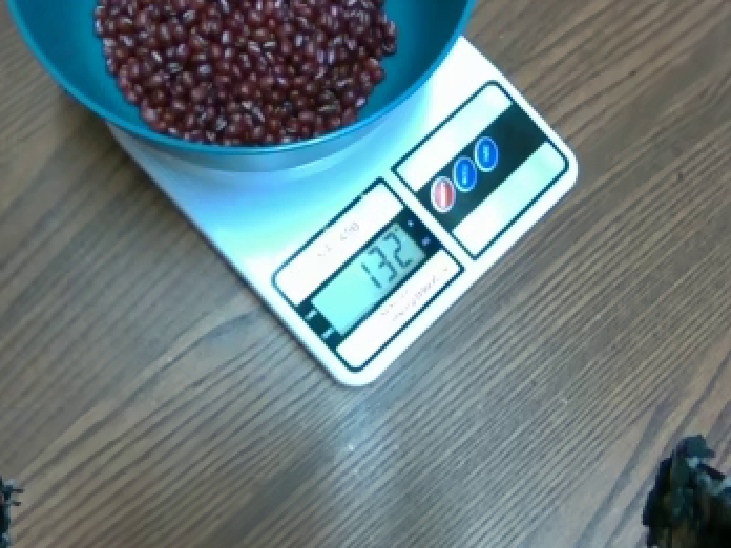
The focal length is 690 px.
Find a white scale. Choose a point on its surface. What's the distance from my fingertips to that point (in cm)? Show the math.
Where the fingertips would meet: pixel (332, 491), depth: about 9.5 cm
White scale: pixel (362, 236), depth: about 29.7 cm
Forward = object depth - fingertip depth = 29.7 - 9.5 = 20.2 cm
Right of the fingertips: about 1.1 cm
Down from the fingertips: about -4.0 cm
Distance = sqrt(forward^2 + right^2 + down^2) = sqrt(20.2^2 + 1.1^2 + (-4.0)^2) = 20.6 cm
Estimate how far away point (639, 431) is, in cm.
30.4
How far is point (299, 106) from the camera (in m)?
0.276
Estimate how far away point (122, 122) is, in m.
0.214
